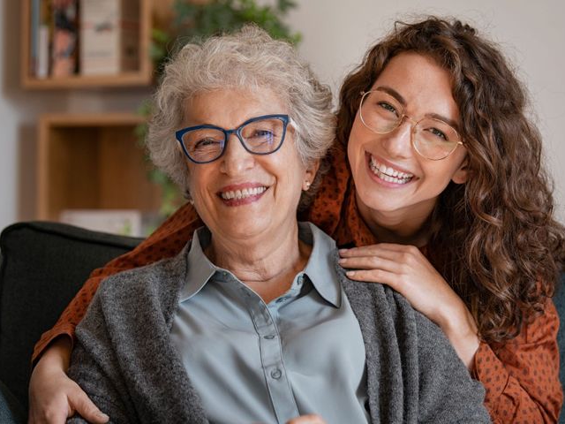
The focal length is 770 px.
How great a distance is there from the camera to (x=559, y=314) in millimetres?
1745

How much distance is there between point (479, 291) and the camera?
1.67 meters

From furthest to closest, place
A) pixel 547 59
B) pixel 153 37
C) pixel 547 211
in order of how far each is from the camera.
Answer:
pixel 153 37, pixel 547 59, pixel 547 211

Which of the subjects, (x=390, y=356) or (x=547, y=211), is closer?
(x=390, y=356)

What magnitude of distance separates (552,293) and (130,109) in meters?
2.40

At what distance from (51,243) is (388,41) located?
0.97m

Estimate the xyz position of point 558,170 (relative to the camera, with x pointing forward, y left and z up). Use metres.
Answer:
(2.75, -1.00, 0.15)

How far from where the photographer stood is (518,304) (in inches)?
64.1

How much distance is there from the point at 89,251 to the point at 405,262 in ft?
2.69

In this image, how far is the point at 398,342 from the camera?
1.50m

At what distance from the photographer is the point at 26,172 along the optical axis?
12.4 feet

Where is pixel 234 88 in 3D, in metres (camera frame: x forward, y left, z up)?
(1.53, 0.09, 0.24)

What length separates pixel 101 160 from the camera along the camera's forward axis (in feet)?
12.5

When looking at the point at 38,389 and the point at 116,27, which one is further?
the point at 116,27

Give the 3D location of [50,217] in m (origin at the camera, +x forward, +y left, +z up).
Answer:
(3.57, 1.05, -0.03)

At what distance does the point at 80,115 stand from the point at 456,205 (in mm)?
2161

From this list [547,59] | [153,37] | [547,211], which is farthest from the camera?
[153,37]

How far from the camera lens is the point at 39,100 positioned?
377 cm

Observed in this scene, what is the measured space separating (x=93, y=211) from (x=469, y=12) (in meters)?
1.86

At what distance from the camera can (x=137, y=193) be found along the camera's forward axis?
371 cm

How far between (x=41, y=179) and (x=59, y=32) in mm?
660

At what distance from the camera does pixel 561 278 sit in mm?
1775

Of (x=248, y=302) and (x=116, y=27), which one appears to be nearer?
(x=248, y=302)
